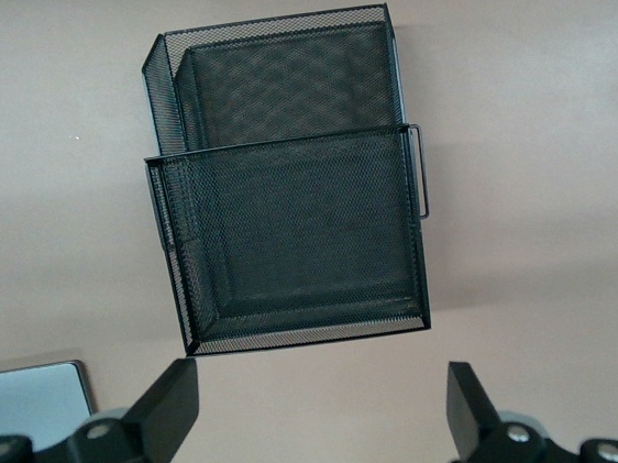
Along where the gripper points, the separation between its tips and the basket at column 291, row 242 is 388 millimetres.
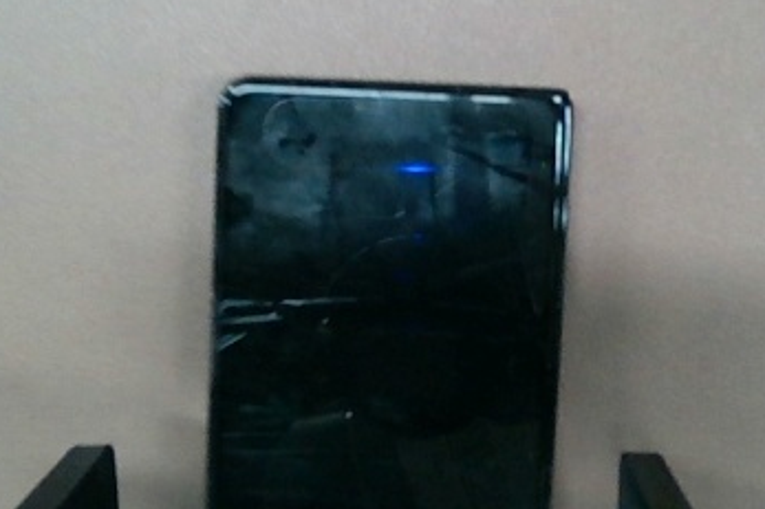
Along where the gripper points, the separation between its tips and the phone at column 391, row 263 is 15 millimetres.
